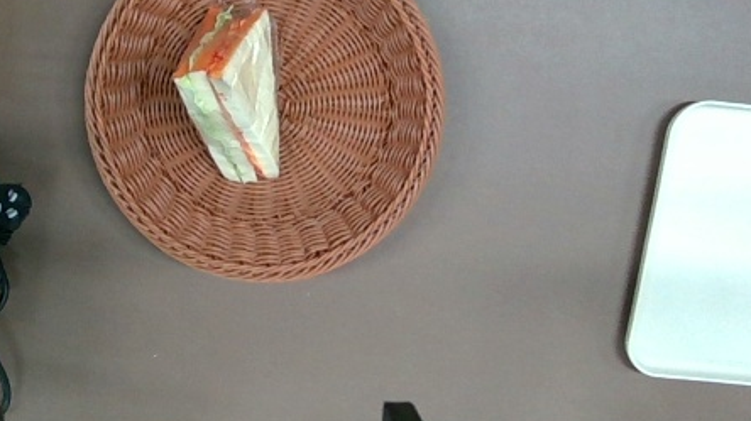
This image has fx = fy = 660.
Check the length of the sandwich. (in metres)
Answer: 0.148m
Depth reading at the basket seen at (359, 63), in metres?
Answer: 0.565m
